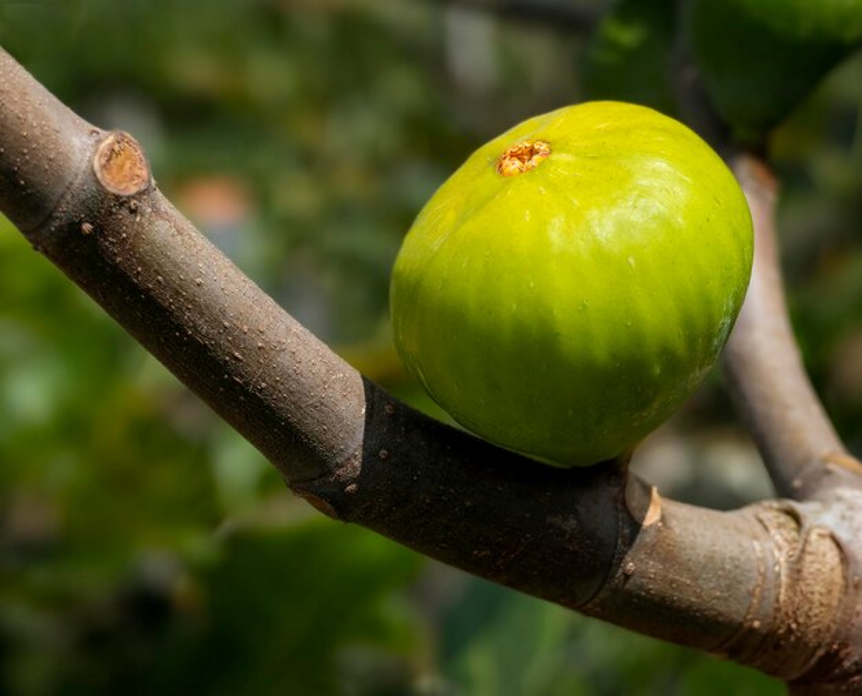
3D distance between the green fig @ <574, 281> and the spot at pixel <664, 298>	11mm
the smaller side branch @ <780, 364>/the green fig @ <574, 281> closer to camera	the green fig
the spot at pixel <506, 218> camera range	250mm
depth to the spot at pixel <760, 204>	339mm
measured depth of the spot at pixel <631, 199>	249mm
